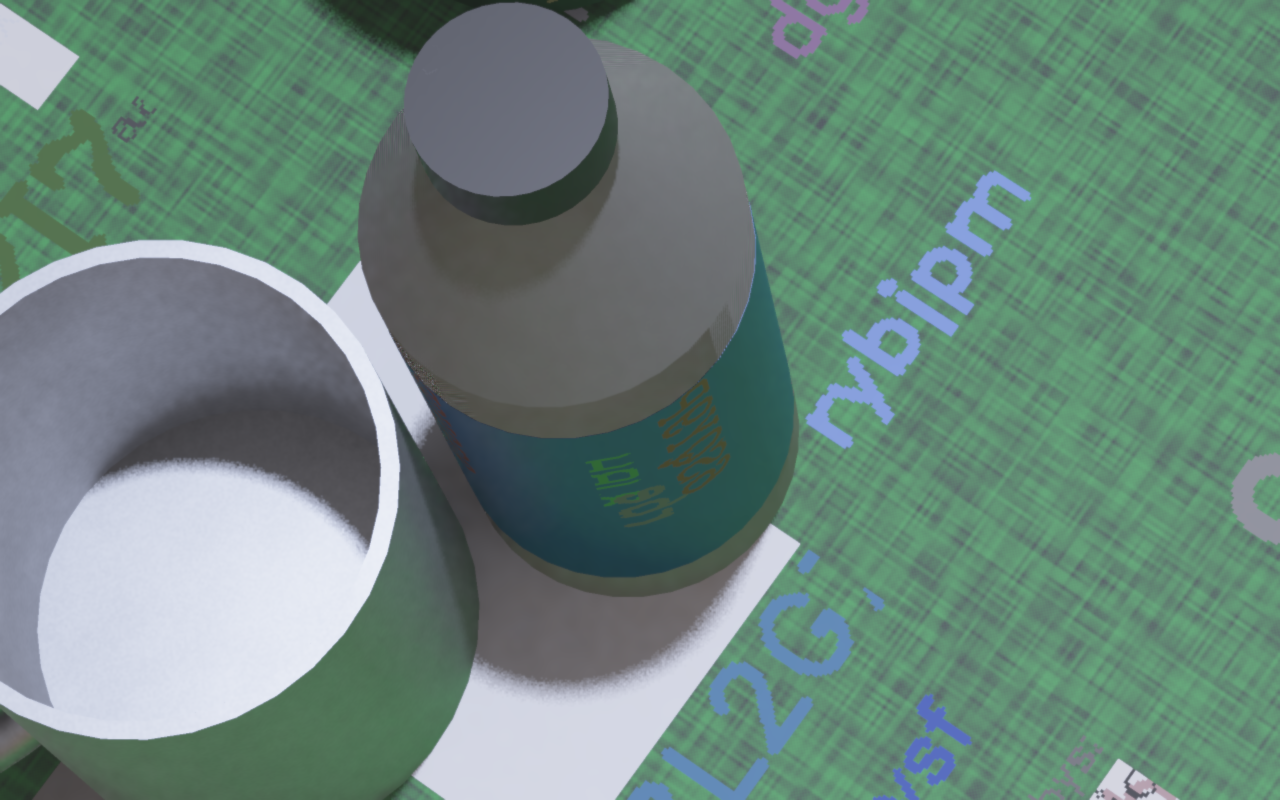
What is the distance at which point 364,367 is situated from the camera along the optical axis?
69.6 cm

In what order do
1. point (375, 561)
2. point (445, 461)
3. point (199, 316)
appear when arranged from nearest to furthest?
point (375, 561) < point (199, 316) < point (445, 461)

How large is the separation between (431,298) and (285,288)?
5.6 centimetres

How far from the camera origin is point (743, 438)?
0.722 meters

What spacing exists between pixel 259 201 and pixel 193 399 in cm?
4.7

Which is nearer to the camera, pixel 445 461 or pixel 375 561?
pixel 375 561

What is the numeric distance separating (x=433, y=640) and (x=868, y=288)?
0.369 feet

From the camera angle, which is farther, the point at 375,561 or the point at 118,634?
the point at 118,634

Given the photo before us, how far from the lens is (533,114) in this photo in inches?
24.25

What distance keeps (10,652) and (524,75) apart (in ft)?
0.621

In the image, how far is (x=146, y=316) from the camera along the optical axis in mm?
734

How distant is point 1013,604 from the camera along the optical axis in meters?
0.770

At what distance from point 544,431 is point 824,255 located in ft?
0.435

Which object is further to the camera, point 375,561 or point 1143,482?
point 1143,482

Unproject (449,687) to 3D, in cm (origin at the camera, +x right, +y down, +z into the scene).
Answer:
(-3.4, 5.2, 76.3)

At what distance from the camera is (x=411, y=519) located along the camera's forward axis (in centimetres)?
70.3

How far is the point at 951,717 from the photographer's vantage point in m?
0.765

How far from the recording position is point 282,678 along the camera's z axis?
26.86 inches

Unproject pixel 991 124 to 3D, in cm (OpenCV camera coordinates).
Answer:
(6.6, -5.2, 79.6)

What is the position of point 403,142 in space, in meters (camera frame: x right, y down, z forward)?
(-0.037, -0.040, 0.657)

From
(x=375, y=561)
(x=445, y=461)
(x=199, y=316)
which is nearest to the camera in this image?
(x=375, y=561)

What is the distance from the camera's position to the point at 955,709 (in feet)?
2.510

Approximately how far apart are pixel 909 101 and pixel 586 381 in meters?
0.164
